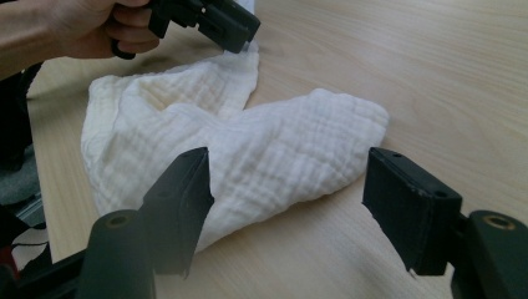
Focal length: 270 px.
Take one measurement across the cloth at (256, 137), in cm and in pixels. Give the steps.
Real span ≈ 17.6 cm
Edge pixels: (90, 179), (380, 107)
Span in pixels = sqrt((380 - 90)^2 + (179 - 107)^2) = 299 px
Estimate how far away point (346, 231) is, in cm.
14.1
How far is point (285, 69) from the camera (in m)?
0.24
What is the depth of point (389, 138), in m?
0.17
